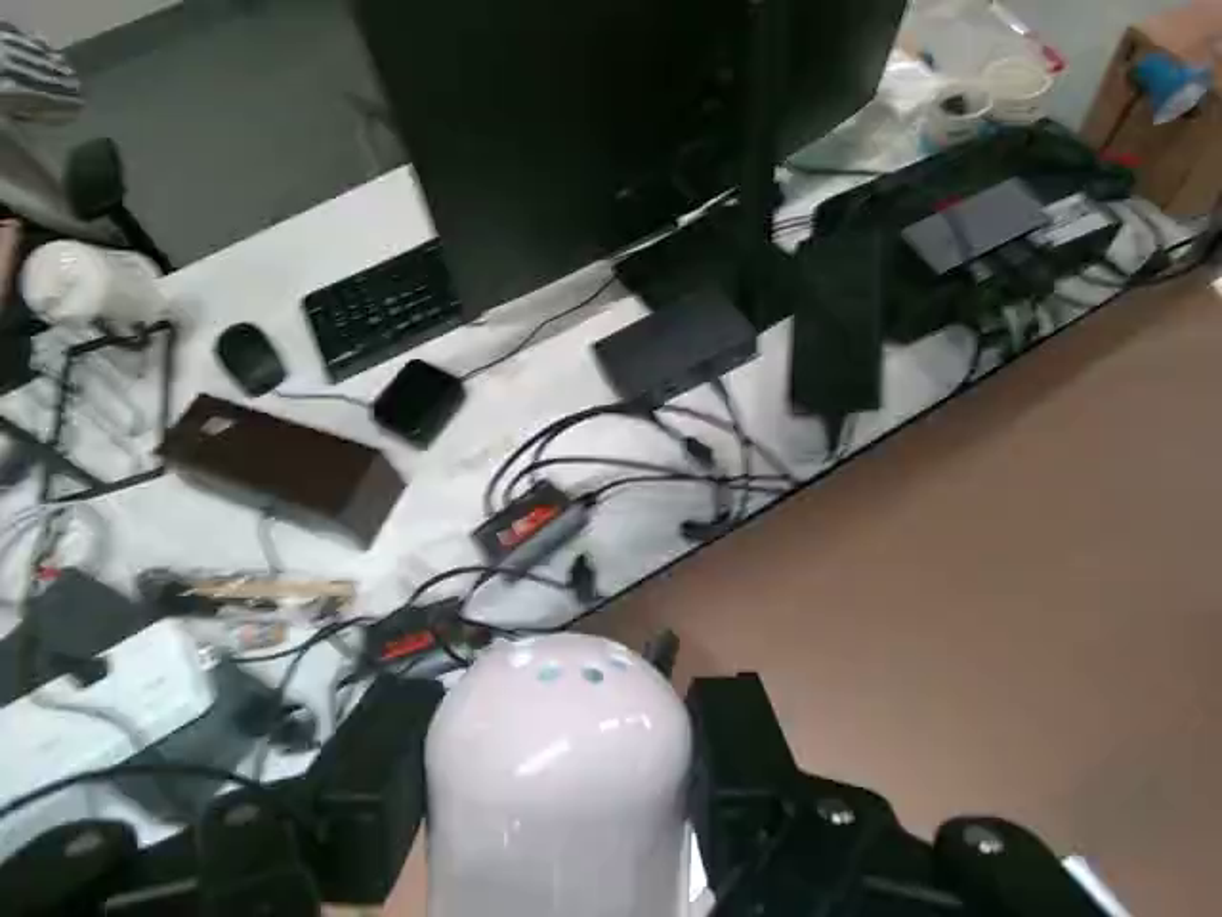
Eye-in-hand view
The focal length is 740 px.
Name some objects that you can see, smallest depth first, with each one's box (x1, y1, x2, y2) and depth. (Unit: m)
- black computer monitor: [355, 0, 905, 315], 0.600 m
- brown box: [160, 395, 405, 546], 0.671 m
- black power adapter: [789, 227, 886, 422], 0.692 m
- black square device: [372, 359, 466, 449], 0.759 m
- black computer mouse: [216, 323, 286, 397], 0.814 m
- white paper cup: [924, 80, 993, 149], 0.831 m
- black keyboard: [304, 241, 462, 382], 0.832 m
- white paper cup: [981, 57, 1054, 126], 0.851 m
- blue plastic object: [1132, 52, 1212, 124], 1.556 m
- brown box: [1083, 0, 1222, 216], 1.701 m

